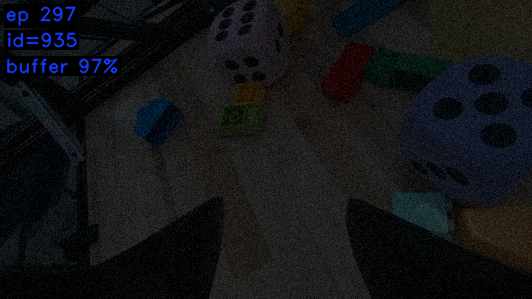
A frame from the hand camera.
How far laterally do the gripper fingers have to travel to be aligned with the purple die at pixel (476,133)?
12.3 cm to the right
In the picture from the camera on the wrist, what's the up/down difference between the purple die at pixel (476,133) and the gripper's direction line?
1.0 cm up
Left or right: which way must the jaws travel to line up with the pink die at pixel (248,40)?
Left
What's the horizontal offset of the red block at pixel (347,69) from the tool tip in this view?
8.3 cm to the right
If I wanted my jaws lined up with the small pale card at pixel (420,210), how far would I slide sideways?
11.7 cm to the right
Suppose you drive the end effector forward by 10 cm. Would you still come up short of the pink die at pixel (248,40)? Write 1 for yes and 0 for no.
1
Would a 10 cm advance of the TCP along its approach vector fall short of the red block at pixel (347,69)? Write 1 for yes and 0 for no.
1
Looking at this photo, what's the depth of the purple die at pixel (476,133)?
17.7 cm
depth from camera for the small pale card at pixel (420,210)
22.7 cm
